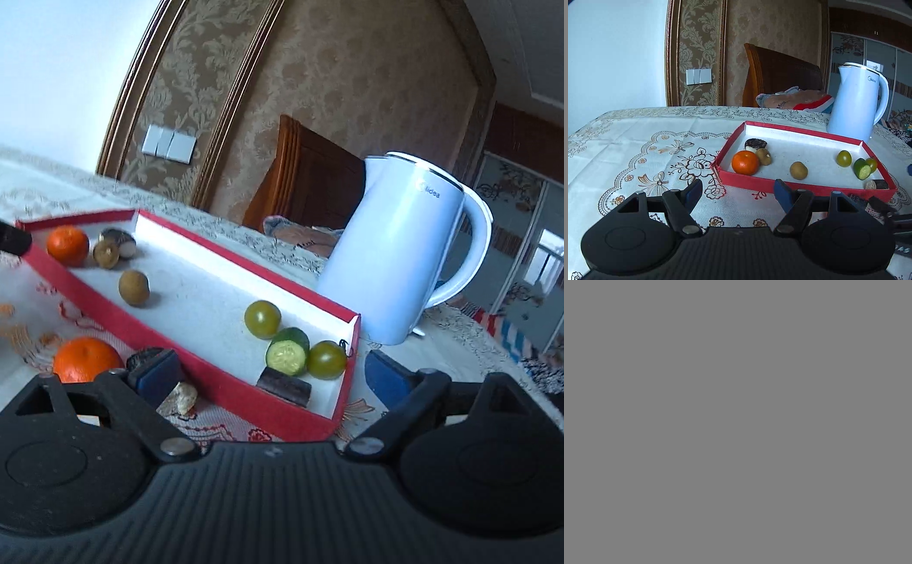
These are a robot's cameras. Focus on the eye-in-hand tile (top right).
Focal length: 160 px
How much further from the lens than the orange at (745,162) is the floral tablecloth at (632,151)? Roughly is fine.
6 centimetres
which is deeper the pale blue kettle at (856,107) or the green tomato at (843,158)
the pale blue kettle
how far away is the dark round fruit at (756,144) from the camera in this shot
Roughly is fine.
31 centimetres
